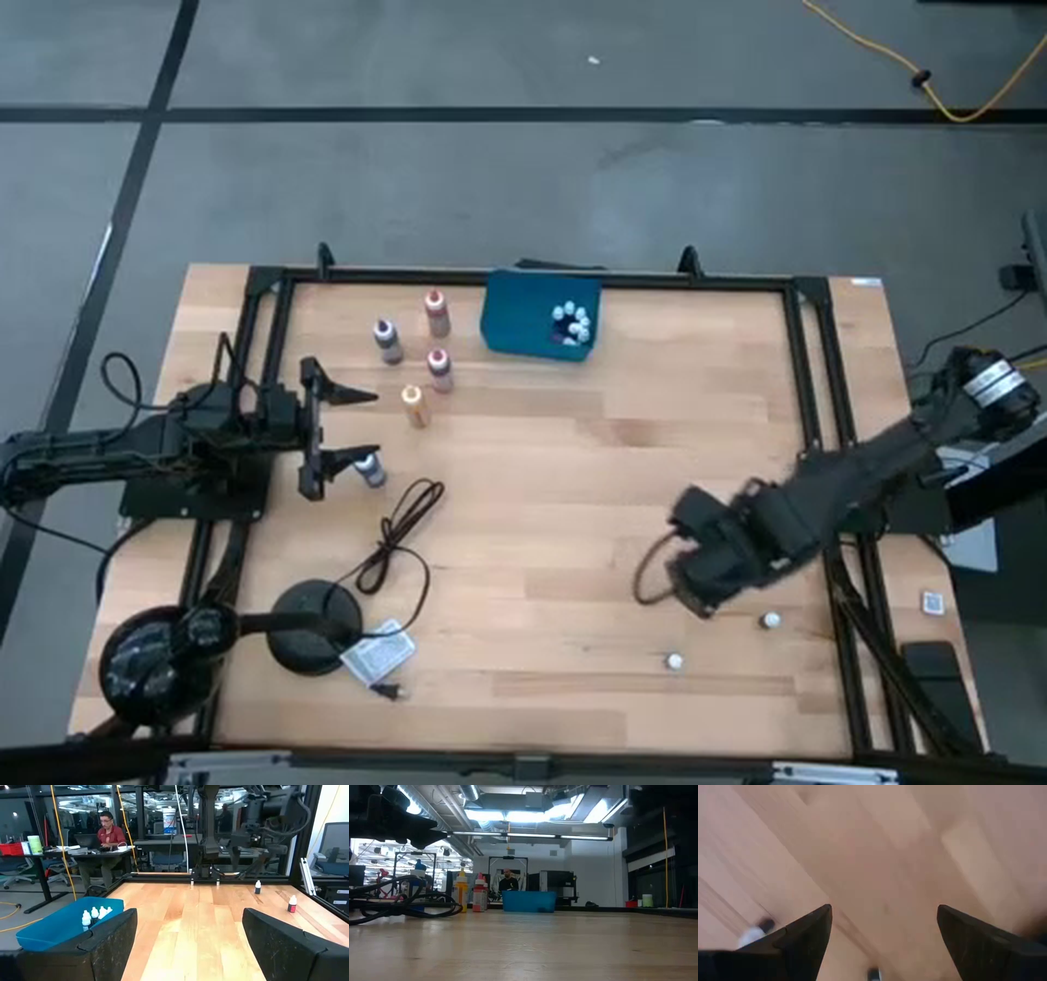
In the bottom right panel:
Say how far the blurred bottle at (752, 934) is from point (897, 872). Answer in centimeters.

Roughly 19.0 cm in a straight line.

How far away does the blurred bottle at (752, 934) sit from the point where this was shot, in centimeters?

The depth is 21.4 cm.

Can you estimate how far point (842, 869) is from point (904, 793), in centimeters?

Approximately 10.5 cm.

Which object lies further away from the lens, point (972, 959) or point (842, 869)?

Point (842, 869) is more distant.

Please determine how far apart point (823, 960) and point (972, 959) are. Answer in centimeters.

I'd say 19.4 cm.

